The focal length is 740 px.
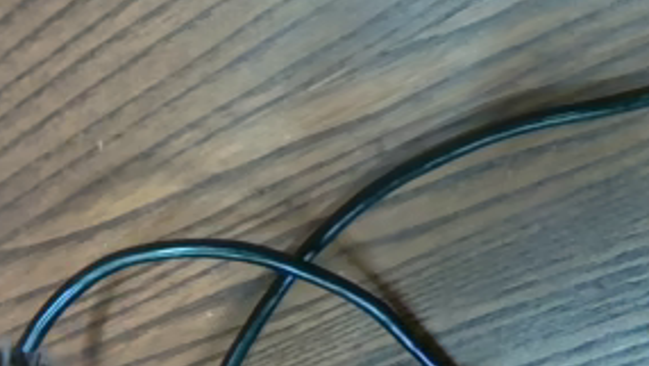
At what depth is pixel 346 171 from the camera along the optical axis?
0.20 meters

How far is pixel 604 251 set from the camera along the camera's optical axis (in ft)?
0.60

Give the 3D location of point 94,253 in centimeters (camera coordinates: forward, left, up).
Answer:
(22.3, 6.5, -2.0)

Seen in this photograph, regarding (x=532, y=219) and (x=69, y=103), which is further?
(x=69, y=103)

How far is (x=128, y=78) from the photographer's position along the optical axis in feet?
0.68

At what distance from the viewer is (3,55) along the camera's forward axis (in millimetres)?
217

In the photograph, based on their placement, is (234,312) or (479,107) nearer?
(479,107)

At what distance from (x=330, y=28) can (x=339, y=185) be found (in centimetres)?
4.1

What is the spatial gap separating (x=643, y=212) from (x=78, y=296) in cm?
15.9

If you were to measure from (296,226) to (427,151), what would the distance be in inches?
1.65

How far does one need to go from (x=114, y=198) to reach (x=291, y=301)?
58 millimetres

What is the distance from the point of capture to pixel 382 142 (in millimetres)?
193

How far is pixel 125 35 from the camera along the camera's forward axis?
206 mm

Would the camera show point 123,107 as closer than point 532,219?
No

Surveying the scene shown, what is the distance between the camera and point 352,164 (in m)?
0.20

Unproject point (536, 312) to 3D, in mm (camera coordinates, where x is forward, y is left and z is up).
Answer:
(191, -56, -34)

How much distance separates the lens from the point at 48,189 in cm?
22.2

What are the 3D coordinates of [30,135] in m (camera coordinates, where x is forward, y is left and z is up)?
(0.220, 0.082, 0.014)

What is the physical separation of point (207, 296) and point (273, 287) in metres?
0.02

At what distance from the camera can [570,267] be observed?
0.612ft

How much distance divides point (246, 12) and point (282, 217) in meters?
0.06
